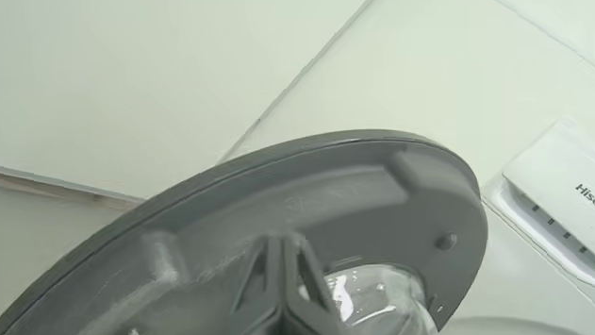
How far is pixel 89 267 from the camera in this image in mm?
216

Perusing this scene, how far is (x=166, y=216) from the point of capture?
0.734 ft

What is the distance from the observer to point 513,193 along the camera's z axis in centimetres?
48.6

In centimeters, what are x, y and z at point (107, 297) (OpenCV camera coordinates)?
(-9.0, 6.2, 21.4)

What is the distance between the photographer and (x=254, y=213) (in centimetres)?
23.7

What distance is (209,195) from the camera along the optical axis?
0.230 m

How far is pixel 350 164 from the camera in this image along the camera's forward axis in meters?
0.259

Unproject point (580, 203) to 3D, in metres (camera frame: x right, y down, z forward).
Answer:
(0.275, 0.035, 0.460)

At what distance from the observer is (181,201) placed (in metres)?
0.225

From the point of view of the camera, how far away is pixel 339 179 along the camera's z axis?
25.6 centimetres

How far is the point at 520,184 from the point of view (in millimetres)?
480
